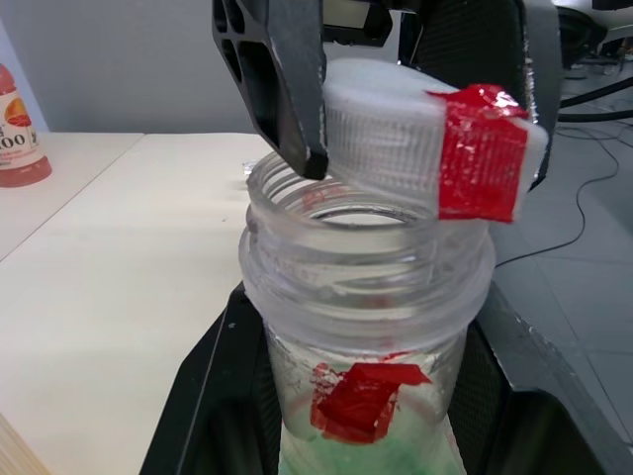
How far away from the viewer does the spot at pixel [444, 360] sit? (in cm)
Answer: The camera is 6.1 centimeters from the spot at pixel [444, 360].
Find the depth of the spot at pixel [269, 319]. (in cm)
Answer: About 6.2 centimeters.
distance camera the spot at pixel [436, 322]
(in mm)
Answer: It's 57 millimeters away.
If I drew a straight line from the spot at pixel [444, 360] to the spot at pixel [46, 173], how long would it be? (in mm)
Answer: Somewhere around 562 millimeters.
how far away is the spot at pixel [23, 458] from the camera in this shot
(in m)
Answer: The spot at pixel [23, 458] sits about 0.157 meters away.
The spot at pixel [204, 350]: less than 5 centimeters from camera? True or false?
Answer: false
